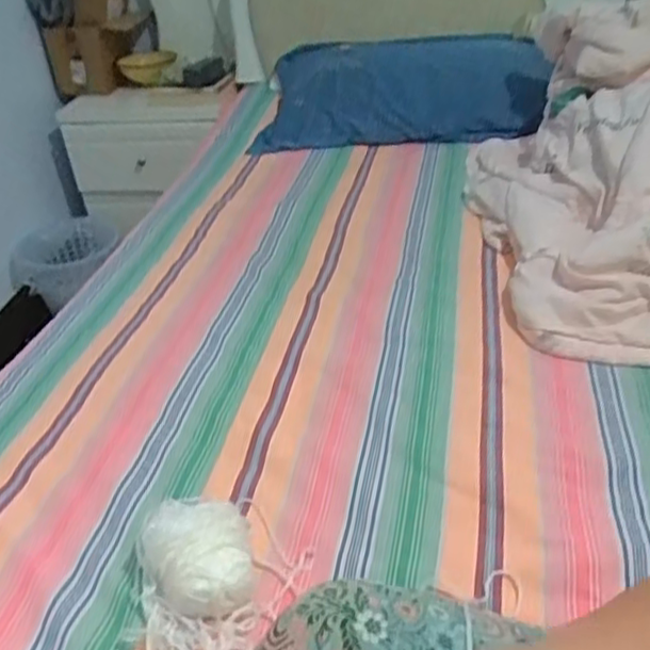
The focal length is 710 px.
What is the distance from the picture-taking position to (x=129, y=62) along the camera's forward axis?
194.0 cm

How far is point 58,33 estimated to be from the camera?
186.7cm

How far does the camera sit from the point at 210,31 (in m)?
1.970

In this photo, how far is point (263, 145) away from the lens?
1516mm

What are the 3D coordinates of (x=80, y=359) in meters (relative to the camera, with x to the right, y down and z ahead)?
(-0.336, 0.048, 0.975)

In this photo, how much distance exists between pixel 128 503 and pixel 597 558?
1.502 ft

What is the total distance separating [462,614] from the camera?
0.440 metres

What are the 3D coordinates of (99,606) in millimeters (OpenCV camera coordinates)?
(-201, 252, 629)

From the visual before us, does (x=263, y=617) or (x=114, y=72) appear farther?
(x=114, y=72)

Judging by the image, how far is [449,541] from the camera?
64.1 centimetres

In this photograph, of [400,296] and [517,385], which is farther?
[400,296]

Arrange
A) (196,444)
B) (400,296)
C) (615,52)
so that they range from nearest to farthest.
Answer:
1. (196,444)
2. (400,296)
3. (615,52)

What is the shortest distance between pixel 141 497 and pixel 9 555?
13.0 cm

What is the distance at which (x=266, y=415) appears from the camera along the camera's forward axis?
83.6 cm

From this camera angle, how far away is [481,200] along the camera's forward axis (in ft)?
4.162

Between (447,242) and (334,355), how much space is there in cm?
38.9

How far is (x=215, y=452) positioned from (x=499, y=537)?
0.321m

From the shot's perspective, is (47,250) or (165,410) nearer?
(165,410)

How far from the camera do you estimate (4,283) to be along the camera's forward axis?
1.661 meters

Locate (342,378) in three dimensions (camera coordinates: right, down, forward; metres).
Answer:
(0.022, 0.069, 0.903)

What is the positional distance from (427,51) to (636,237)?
0.875 m

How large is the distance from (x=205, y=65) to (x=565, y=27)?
3.804 feet

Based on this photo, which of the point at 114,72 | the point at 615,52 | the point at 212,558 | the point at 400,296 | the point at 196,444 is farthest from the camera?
the point at 114,72
